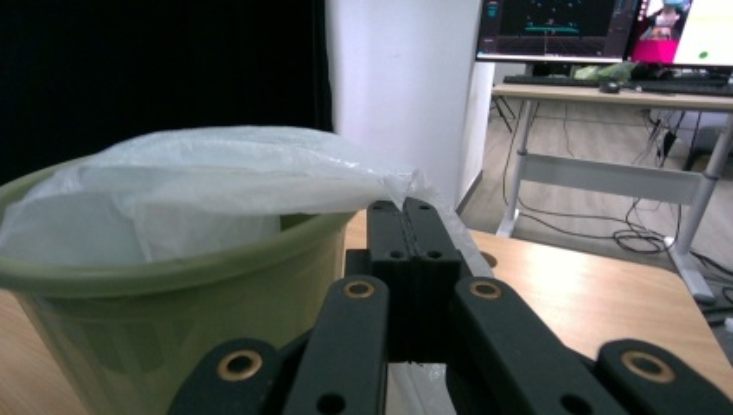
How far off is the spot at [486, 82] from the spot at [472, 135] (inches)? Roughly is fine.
It's about 13 in.
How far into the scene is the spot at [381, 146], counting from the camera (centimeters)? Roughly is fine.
I'd say 199 cm.
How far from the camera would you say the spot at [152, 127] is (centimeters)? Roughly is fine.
135 cm.
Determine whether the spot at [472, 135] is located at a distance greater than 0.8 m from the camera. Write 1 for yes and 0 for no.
1
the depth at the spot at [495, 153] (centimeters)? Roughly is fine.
I'd estimate 312 cm.
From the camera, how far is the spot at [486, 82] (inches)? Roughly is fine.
Roughly 83 in from the viewpoint.
